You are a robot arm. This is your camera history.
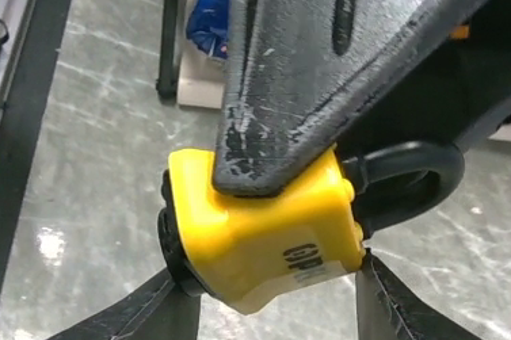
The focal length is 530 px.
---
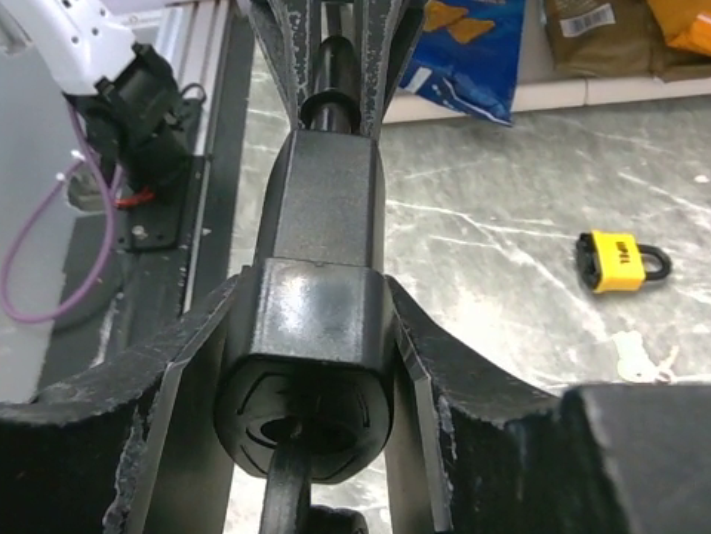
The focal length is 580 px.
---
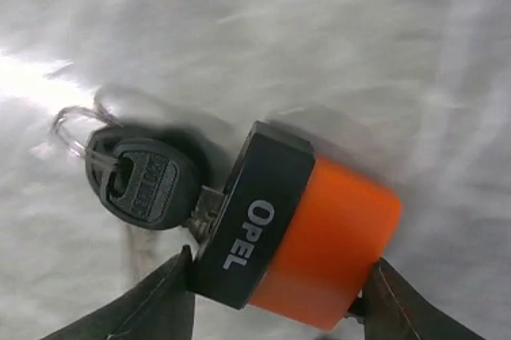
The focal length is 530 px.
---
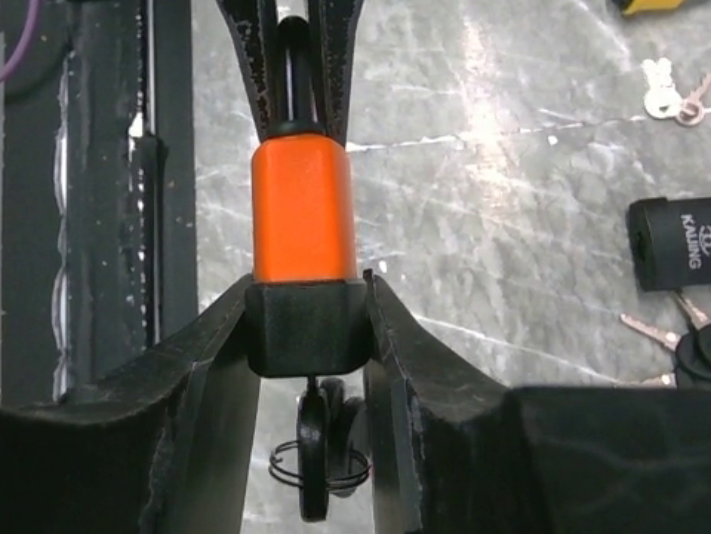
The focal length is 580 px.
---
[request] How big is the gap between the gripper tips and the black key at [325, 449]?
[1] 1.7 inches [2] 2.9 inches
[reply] 1
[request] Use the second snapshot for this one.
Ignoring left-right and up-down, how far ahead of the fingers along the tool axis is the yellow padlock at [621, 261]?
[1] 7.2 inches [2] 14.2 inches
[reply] 1
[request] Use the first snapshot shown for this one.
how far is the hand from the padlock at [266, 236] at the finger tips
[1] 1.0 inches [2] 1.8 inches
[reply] 2
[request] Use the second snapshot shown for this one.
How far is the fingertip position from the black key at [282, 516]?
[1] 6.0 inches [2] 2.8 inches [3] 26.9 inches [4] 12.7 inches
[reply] 2
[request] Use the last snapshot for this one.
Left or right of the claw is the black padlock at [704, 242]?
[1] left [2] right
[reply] 2
